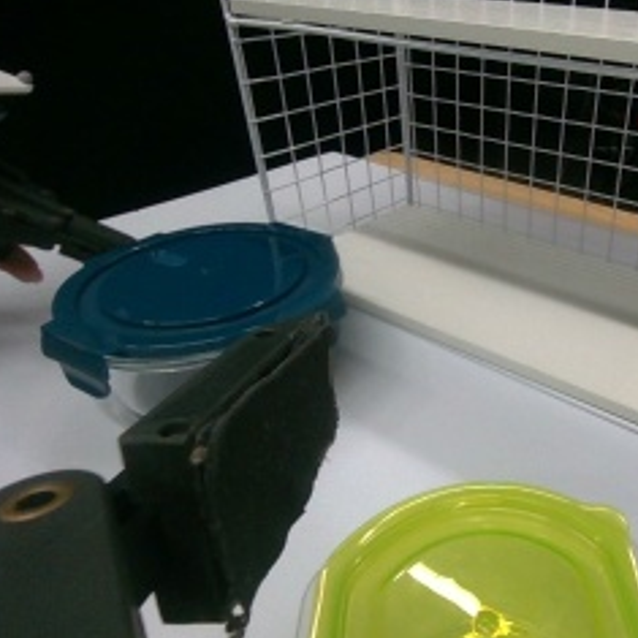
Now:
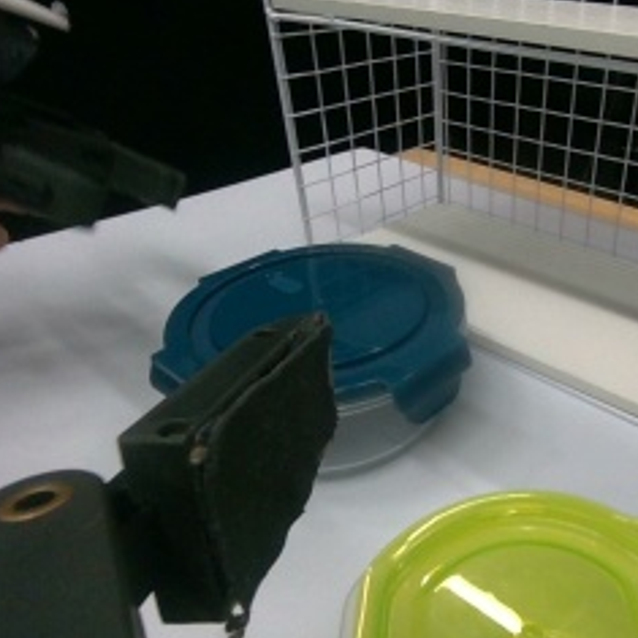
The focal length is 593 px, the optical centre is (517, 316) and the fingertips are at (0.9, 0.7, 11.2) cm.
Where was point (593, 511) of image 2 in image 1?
[551, 501]
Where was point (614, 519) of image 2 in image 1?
[572, 508]
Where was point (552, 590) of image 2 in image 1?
[510, 575]
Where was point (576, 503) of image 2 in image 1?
[536, 494]
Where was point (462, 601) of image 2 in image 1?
[424, 587]
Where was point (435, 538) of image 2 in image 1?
[396, 530]
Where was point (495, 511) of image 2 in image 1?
[456, 503]
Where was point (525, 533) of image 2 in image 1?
[485, 523]
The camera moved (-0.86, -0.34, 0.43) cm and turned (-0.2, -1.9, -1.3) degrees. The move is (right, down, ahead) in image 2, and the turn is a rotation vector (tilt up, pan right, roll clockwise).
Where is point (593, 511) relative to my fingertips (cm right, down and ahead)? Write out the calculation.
Same point in image 1: (551, 501)
Lens distortion: small
Corrected for the turn = (551, 501) rotated by (0.2, 1.9, 1.3) degrees = (567, 500)
Parallax in x = 567 - 593 = -26 px
Pixels from centre = 567 - 517 = 50 px
Depth = (focal length * move right - pixels from centre * move ahead) / parallax = (593 * (-0.86) - 50 * 0.43) / (-26) = (-509.98 - 21.5) / (-26) = -531.48 / (-26) = 20.4 cm
Right of the camera = (x - centre x) * depth / focal length = (593 - 517) * 20.4 / 593 = 2.6 cm
Down from the camera = (y - centre y) * depth / focal length = (511 - 316) * 20.4 / 593 = 6.7 cm
Offset = (right, down, depth) - fingertips = (2.6, 6.7, 20.4) - (0.9, 0.7, 11.2) = (1.7, 6.0, 9.2) cm
If I closed now, would that point be between the fingertips? no
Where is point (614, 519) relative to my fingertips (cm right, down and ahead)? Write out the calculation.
Same point in image 1: (572, 508)
Lens distortion: small
Corrected for the turn = (572, 508) rotated by (0.2, 1.9, 1.3) degrees = (587, 508)
Parallax in x = 587 - 614 = -27 px
Pixels from centre = 587 - 517 = 70 px
Depth = (focal length * move right - pixels from centre * move ahead) / parallax = (593 * (-0.86) - 70 * 0.43) / (-27) = (-509.98 - 30.1) / (-27) = -540.08 / (-27) = 20.0 cm
Right of the camera = (x - centre x) * depth / focal length = (614 - 517) * 20.0 / 593 = 3.3 cm
Down from the camera = (y - centre y) * depth / focal length = (519 - 316) * 20.0 / 593 = 6.8 cm
Offset = (right, down, depth) - fingertips = (3.3, 6.8, 20.0) - (0.9, 0.7, 11.2) = (2.4, 6.1, 8.8) cm
If I closed now, would that point be between the fingertips? no
